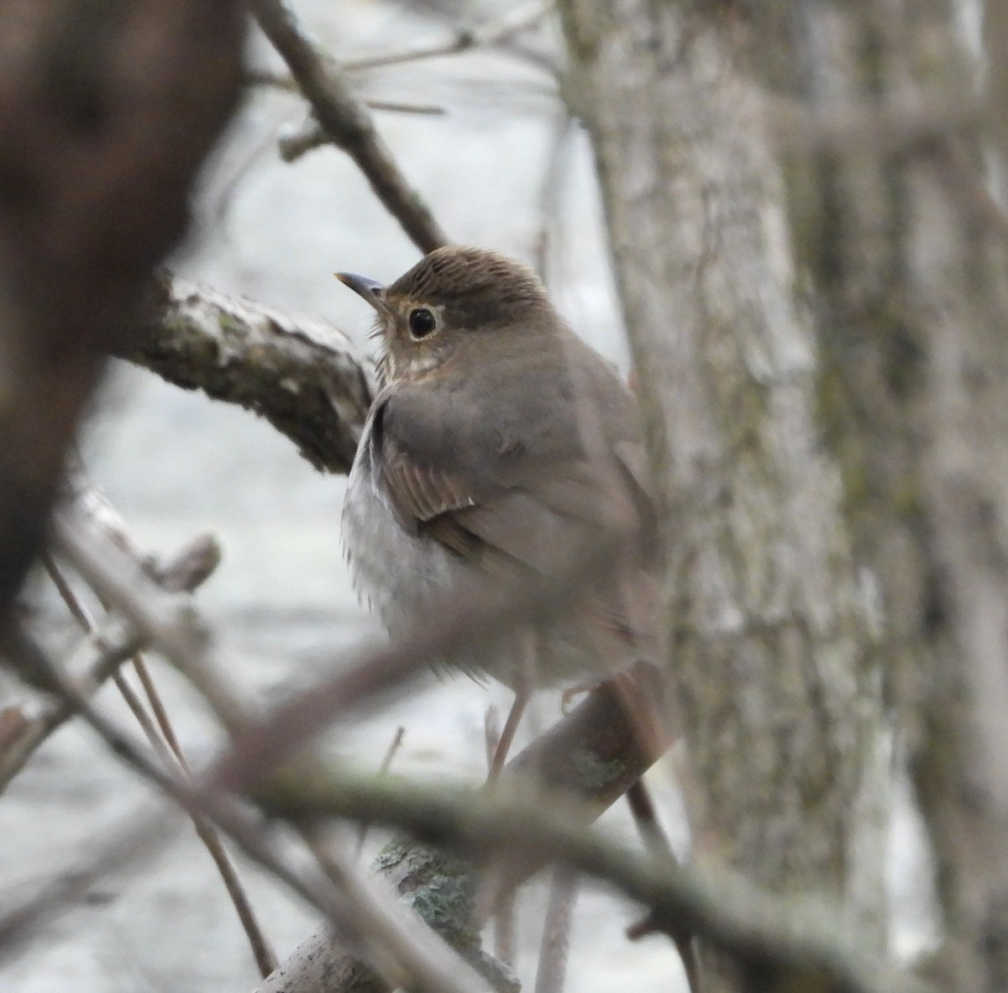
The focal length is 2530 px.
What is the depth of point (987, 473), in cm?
34.9
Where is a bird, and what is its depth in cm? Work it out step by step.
Pixel: (501, 470)
Endpoints: (428, 253), (569, 680)
Span in pixels = sqrt((569 - 428)^2 + (680 - 253)^2) = 450 px
True span: about 11.8 cm
Distance = focal length * true span / span in pixels = 2530 * 11.8 / 450 = 66.3 cm
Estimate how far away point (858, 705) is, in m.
0.382
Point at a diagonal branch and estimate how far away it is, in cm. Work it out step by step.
Pixel: (258, 364)
Endpoints: (143, 307), (364, 417)
Span in pixels = sqrt((364 - 143)^2 + (417 - 307)^2) = 247 px
True span: about 5.8 cm
Distance = focal length * true span / span in pixels = 2530 * 5.8 / 247 = 59.4 cm
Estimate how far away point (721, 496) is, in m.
0.382
